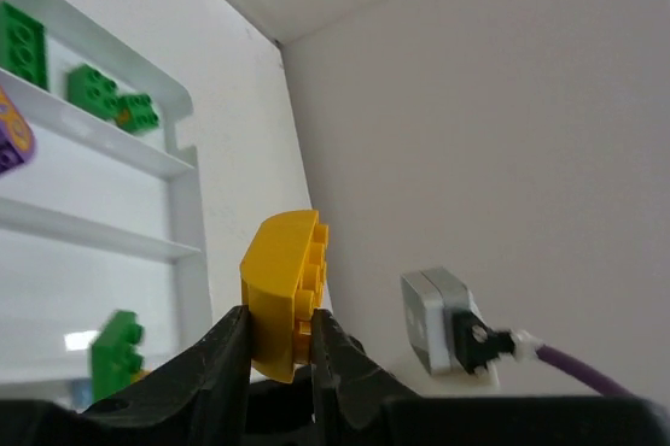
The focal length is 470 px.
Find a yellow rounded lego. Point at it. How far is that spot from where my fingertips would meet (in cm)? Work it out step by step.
Where the fingertips would meet: pixel (288, 317), depth ~ 14.9 cm
Yellow rounded lego: pixel (284, 262), depth ~ 14.5 cm
Ahead = object depth - fingertip depth = 14.5 - 14.9 = -0.4 cm
Right of the fingertips ~ -0.1 cm
Down from the fingertips ~ -1.7 cm
Distance = sqrt(ahead**2 + right**2 + down**2) = sqrt((-0.4)**2 + (-0.1)**2 + (-1.7)**2) = 1.7 cm
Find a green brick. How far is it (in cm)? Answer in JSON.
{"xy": [18, 35], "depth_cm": 32.0}
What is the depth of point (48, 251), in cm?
31.4
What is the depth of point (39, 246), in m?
0.308
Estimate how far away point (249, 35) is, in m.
0.695
